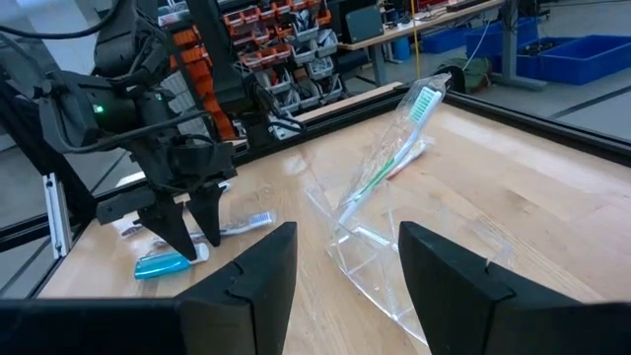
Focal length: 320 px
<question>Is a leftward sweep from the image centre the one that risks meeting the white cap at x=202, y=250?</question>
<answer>yes</answer>
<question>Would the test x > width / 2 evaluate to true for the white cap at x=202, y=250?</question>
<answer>no</answer>
